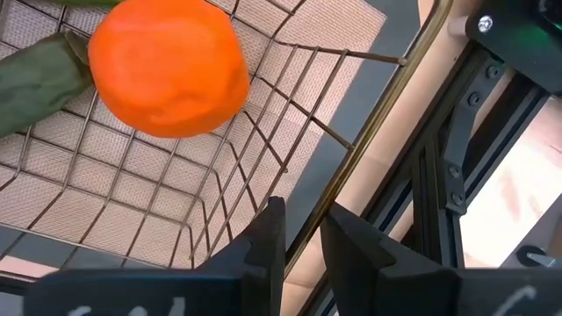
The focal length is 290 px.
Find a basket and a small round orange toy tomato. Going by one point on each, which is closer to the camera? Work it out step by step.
Basket: at (139, 198), depth ≈ 21.1 cm
Small round orange toy tomato: at (169, 66), depth ≈ 12.4 cm
Compare the depths: 12.4 < 21.1
Closer: small round orange toy tomato
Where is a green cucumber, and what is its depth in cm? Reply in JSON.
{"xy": [46, 75], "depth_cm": 14.7}
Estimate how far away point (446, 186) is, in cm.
18.3
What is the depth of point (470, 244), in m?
0.283
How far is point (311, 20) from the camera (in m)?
0.186
